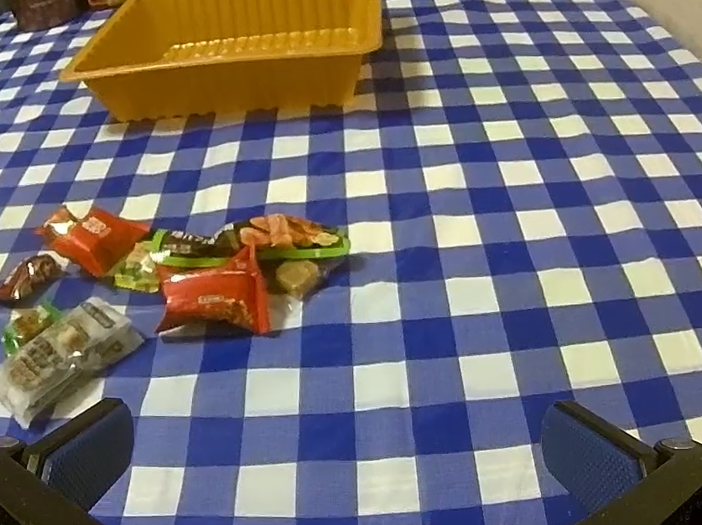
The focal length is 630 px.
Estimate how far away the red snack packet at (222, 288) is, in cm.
34.5
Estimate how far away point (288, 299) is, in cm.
36.3
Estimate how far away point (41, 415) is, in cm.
30.7
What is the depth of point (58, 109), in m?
0.572
